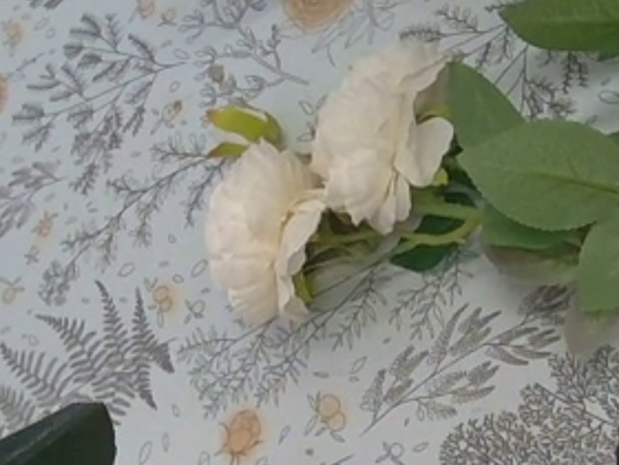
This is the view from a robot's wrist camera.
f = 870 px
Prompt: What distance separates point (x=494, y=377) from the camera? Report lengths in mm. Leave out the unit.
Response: 330

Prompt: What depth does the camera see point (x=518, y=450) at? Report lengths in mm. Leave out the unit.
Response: 318

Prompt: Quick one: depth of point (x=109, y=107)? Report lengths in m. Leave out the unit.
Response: 0.476

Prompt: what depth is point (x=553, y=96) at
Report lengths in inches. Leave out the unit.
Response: 13.7

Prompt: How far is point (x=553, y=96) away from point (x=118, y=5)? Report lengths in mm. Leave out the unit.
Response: 256

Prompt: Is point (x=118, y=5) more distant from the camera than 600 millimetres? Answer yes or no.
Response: No

